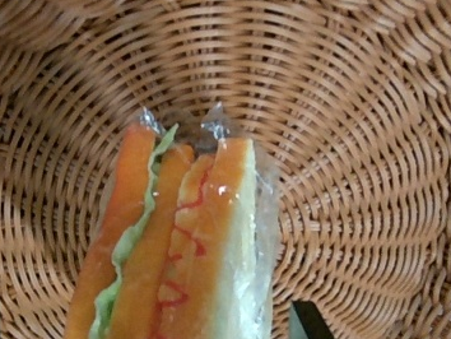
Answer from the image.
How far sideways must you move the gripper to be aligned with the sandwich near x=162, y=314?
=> right: 0.006 m
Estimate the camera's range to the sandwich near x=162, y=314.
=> 0.139 m
